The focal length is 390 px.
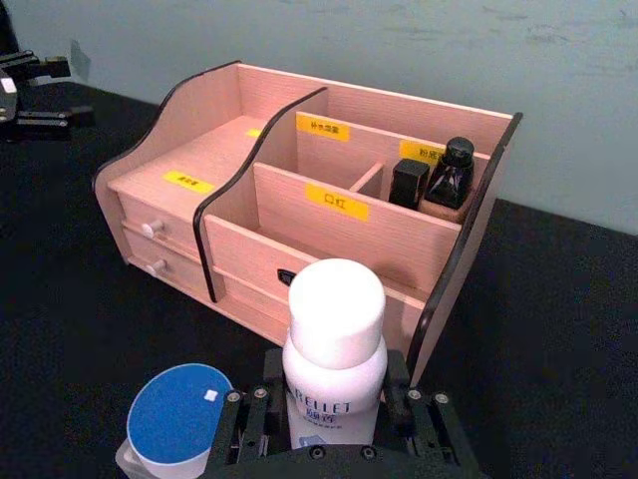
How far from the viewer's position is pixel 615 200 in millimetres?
394

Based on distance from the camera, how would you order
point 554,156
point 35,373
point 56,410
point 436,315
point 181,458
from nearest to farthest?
point 181,458 → point 436,315 → point 56,410 → point 35,373 → point 554,156

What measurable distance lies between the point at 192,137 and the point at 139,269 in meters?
0.136

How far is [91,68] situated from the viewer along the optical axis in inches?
28.98

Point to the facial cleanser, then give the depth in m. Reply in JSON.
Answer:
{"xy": [335, 350], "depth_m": 0.128}

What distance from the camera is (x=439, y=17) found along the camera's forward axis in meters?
0.386

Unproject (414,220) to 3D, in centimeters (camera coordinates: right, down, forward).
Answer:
(6.1, -1.2, 24.5)

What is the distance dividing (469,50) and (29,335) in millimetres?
466

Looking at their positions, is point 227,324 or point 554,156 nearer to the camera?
point 227,324

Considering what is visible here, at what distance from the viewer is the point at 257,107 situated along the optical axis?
1.354 ft

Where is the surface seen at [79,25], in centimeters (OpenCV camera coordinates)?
(-41.7, -37.7, 68.4)

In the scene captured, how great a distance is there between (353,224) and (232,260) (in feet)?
0.294

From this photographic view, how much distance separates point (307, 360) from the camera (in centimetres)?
13.7

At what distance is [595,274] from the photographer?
0.350 m

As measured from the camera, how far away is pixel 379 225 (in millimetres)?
263

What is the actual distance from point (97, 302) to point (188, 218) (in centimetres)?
12.5

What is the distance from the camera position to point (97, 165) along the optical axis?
0.515 m

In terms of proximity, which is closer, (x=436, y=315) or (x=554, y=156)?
(x=436, y=315)
